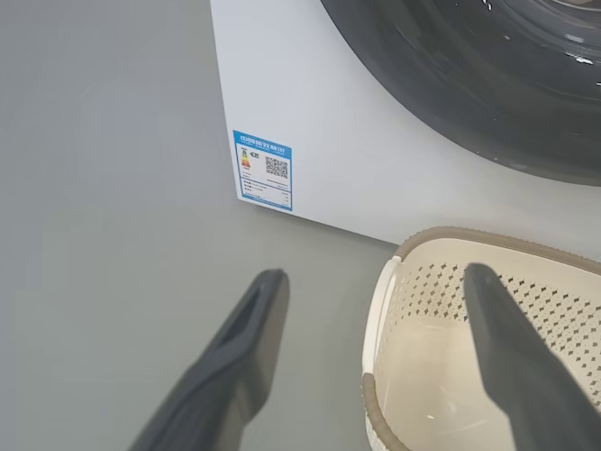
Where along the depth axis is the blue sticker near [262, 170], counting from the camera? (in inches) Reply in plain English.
Along the camera's viewing axis, the blue sticker near [262, 170] is 20.0 inches out.
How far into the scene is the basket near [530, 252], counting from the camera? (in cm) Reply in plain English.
Along the camera's viewing axis, the basket near [530, 252] is 39.1 centimetres out.
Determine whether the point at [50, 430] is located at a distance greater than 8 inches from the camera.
Yep.
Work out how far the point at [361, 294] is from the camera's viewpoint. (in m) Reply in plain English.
The point at [361, 294] lies at roughly 0.506 metres from the camera.
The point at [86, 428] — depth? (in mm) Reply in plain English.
In camera coordinates, the point at [86, 428] has a depth of 433 millimetres.
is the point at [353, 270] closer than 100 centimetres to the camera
Yep.
